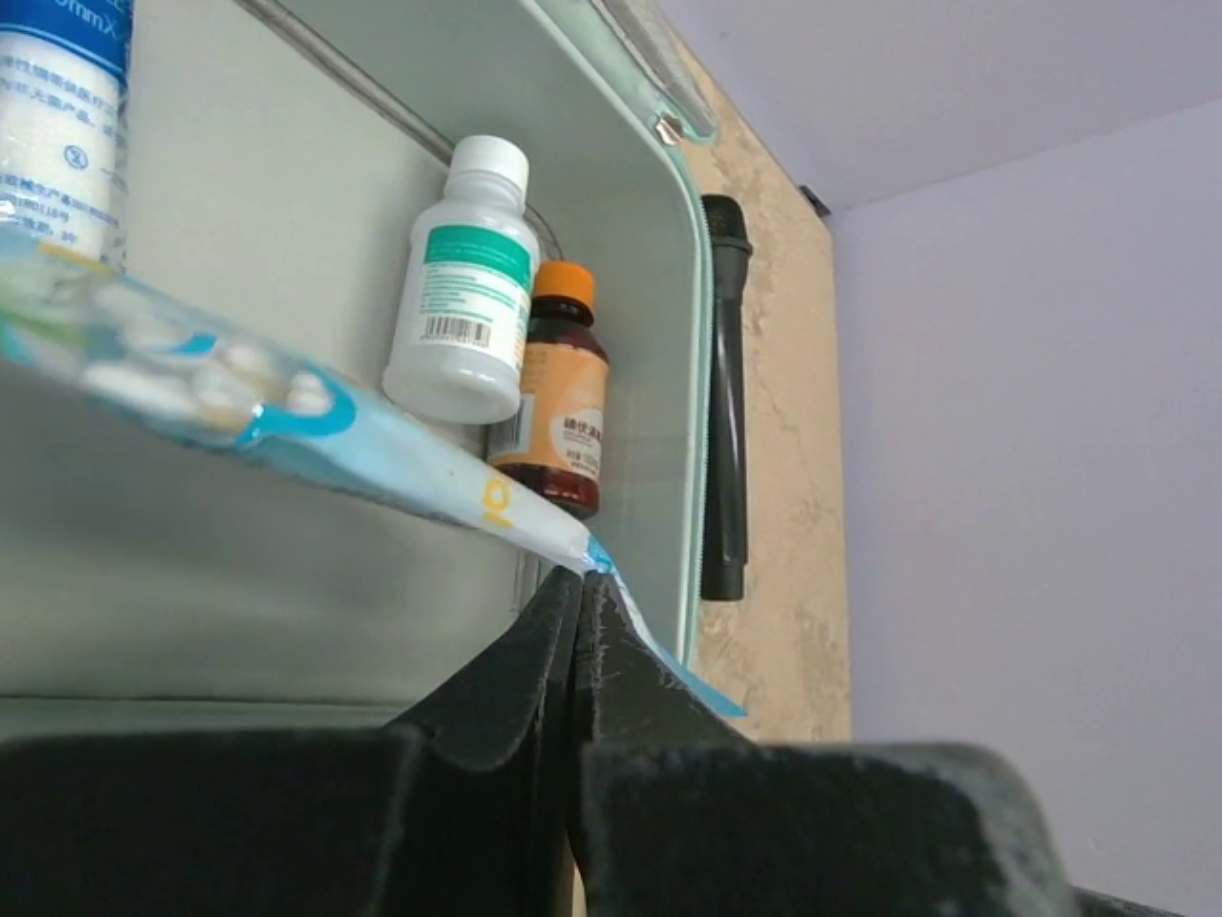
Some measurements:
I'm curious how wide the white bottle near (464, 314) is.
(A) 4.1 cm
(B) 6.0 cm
(A)
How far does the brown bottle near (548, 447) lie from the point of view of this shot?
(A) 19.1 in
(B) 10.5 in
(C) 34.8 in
(B)
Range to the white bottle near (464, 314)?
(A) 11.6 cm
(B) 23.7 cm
(B)
